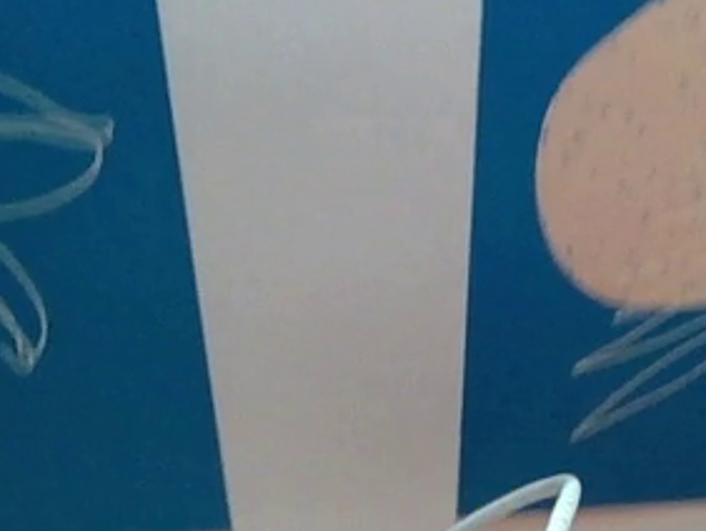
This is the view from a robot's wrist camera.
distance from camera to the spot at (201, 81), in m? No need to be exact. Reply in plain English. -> The distance from the camera to the spot at (201, 81) is 0.41 m.
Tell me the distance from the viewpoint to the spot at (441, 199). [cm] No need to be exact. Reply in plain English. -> Seen from the camera, the spot at (441, 199) lies at a depth of 44 cm.
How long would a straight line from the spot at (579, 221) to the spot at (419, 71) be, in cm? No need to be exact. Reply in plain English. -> The vector from the spot at (579, 221) to the spot at (419, 71) has a length of 10 cm.
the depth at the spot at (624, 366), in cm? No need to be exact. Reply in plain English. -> Looking through the camera, the spot at (624, 366) is about 49 cm away.
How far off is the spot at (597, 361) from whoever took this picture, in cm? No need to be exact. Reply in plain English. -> The distance from the camera to the spot at (597, 361) is 49 cm.
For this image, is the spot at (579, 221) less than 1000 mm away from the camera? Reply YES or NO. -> YES.
